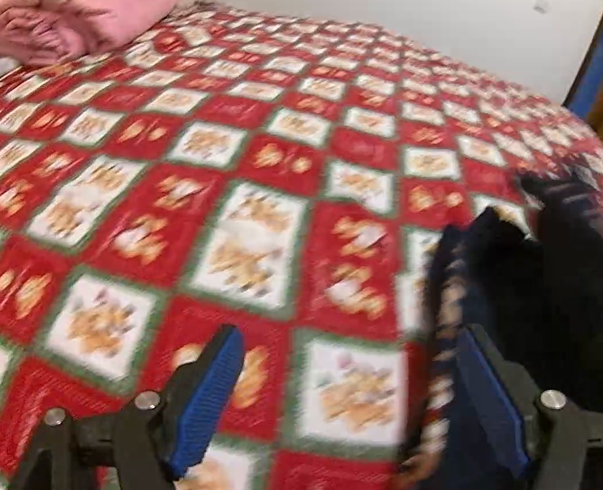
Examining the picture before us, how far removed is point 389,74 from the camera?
2.438 feet

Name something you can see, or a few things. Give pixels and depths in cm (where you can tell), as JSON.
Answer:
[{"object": "folded pink blanket", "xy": [71, 6]}, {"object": "bedspread", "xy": [186, 202], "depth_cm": 33.3}]

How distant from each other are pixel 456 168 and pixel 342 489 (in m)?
0.427

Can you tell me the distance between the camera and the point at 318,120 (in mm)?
494

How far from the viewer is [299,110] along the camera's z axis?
504 mm

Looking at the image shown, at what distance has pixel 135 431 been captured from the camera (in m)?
0.064

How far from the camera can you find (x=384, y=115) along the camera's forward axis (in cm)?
55.8

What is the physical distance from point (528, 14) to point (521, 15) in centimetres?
5.0

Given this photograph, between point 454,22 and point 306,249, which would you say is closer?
point 306,249

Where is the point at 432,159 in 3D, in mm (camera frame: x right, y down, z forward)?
(184, -123, 466)

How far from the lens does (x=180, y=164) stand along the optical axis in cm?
37.4

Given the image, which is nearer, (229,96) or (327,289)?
(327,289)

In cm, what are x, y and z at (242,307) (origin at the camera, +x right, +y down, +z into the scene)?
(-4.5, 4.7, 26.3)

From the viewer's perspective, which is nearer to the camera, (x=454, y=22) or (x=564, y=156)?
(x=564, y=156)

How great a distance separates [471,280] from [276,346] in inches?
6.47

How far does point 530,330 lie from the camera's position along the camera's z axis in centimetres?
23.8

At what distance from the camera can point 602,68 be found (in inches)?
55.14

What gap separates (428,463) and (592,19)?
2.573 meters
